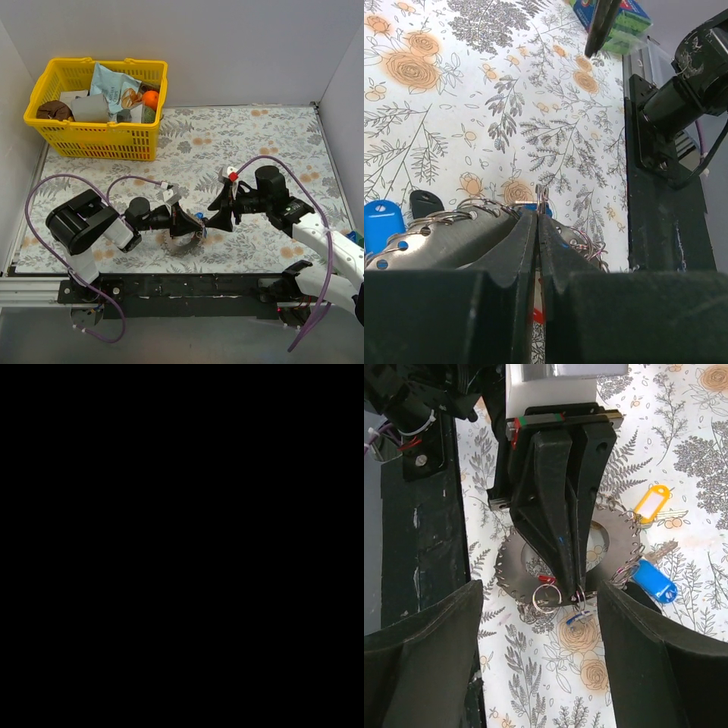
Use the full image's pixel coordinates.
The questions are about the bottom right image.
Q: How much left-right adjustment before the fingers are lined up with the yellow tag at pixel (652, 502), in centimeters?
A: Right: 11.6 centimeters.
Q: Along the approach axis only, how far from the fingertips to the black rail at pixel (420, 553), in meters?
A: 0.157 meters.
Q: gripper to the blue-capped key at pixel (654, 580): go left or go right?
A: Right.
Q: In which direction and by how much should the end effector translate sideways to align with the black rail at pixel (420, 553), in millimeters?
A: Left: 154 millimeters.
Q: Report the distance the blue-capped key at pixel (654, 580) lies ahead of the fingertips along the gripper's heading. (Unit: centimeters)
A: 7.2 centimeters.
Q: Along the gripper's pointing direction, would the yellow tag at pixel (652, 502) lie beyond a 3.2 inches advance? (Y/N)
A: Y.
